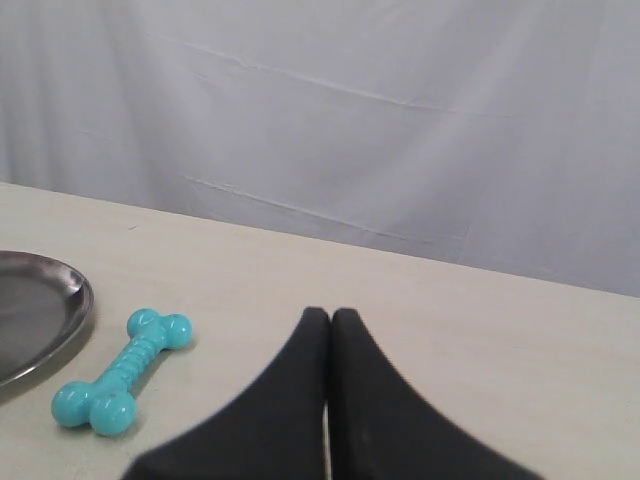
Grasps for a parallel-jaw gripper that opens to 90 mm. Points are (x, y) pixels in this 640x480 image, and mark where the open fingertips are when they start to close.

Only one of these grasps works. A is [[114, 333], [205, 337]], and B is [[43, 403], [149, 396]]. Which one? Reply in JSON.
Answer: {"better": "B", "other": "off_balance"}

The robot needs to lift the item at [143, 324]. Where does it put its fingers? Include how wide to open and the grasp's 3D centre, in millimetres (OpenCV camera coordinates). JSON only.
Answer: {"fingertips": [[90, 374], [160, 387]], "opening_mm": 60, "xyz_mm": [-159, 132, 407]}

